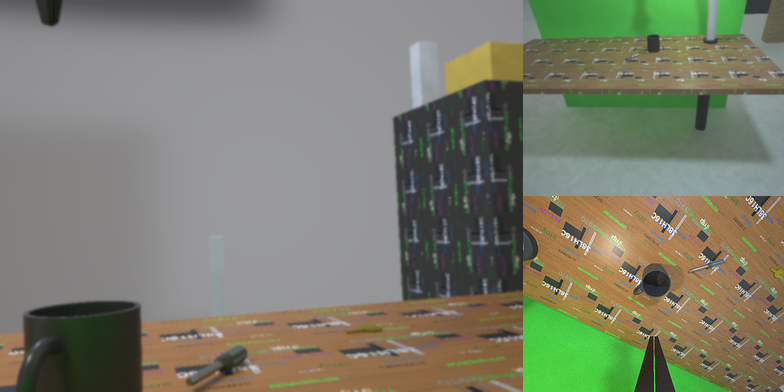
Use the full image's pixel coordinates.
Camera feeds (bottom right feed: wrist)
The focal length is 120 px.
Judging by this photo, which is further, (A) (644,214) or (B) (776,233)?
(B) (776,233)

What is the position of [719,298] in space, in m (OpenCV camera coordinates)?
(0.227, 0.015, 0.415)

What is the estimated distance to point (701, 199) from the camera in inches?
11.77

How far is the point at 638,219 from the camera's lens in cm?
31.0

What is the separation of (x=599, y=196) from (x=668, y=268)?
9.75 inches

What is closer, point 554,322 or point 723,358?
point 554,322

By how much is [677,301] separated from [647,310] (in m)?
0.107

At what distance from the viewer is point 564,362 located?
402 millimetres

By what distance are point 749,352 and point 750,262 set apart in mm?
412

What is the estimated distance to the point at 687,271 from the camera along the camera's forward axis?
372 millimetres

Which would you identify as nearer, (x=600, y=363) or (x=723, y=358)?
(x=600, y=363)

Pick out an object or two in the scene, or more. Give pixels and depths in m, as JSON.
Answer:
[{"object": "screwdriver", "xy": [709, 265], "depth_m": 0.352}, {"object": "mug", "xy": [654, 281], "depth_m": 0.376}, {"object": "key", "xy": [777, 272], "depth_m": 0.383}]

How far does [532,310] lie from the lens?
0.469m

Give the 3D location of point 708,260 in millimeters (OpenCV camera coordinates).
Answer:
(165, -99, 362)

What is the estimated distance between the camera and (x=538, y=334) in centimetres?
41.7

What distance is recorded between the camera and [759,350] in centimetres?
53.0

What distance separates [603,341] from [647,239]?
1.574 ft

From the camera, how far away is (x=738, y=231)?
33.3 centimetres
